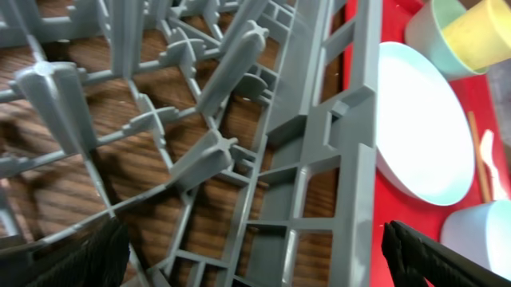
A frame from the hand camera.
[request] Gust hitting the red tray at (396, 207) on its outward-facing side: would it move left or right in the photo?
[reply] left
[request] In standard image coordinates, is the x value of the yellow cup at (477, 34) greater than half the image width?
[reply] yes
